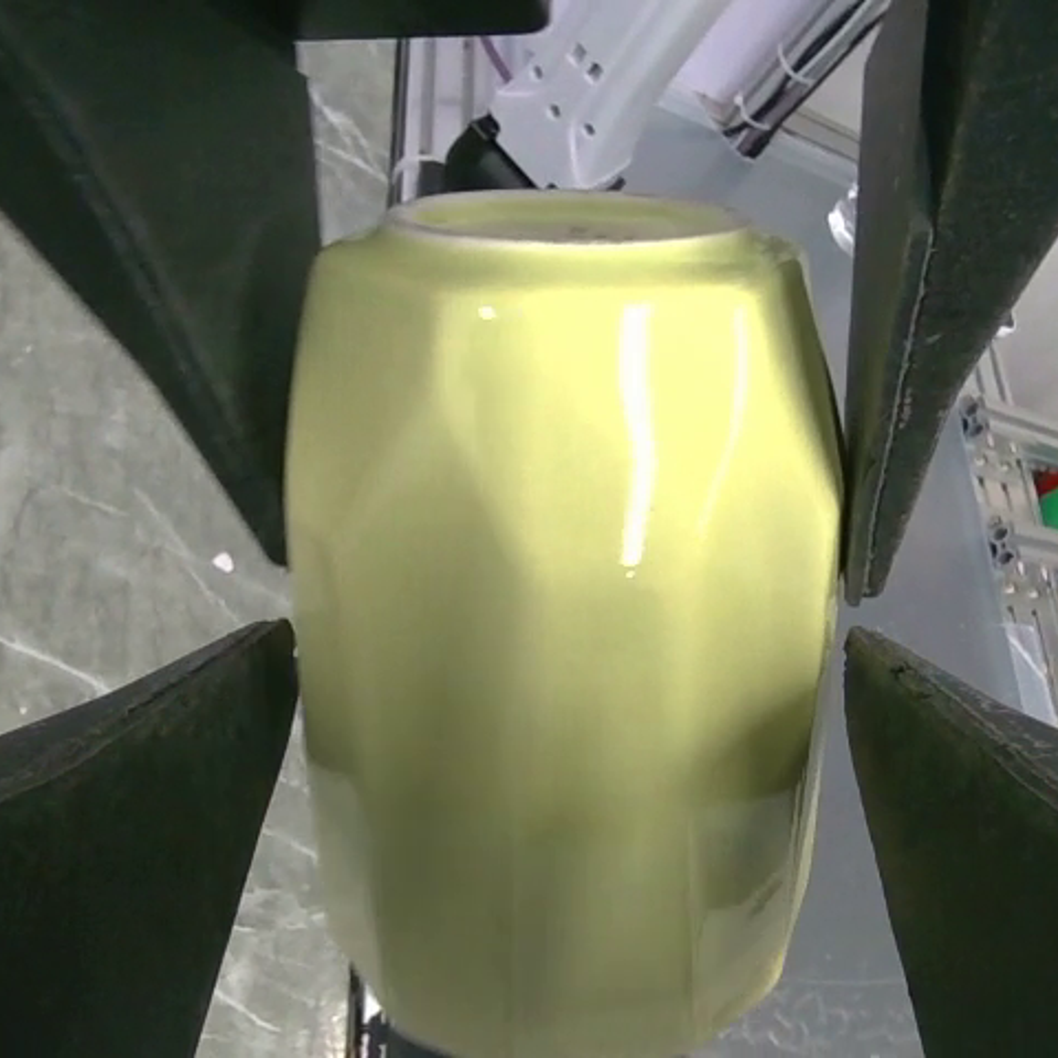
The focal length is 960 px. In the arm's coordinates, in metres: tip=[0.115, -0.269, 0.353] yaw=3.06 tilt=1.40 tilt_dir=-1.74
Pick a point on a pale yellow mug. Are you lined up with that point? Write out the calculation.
Pale yellow mug: at (563, 435)
Spot straight below the gripper: (564, 646)
Error right in the picture ≈ -0.024 m
Error up in the picture ≈ 0.002 m
Picture right, in the arm's axes = (cos(yaw), sin(yaw)) = (cos(3.06), sin(3.06)) = (-0.997, 0.082)
Picture up, in the arm's axes = (-sin(yaw), cos(yaw)) = (-0.082, -0.997)
Move = error right · picture right + error up · picture up = -0.024 · (-0.997, 0.082) + 0.002 · (-0.082, -0.997) = (0.024, -0.004) m
Target = tip + move = (0.115, -0.269) + (0.024, -0.004) = (0.139, -0.273) m
Length of the move = √(0.024² + (-0.004)²) = 0.024 m
Lined up (within 0.02 m)? 0.024 ≥ 0.02, so no
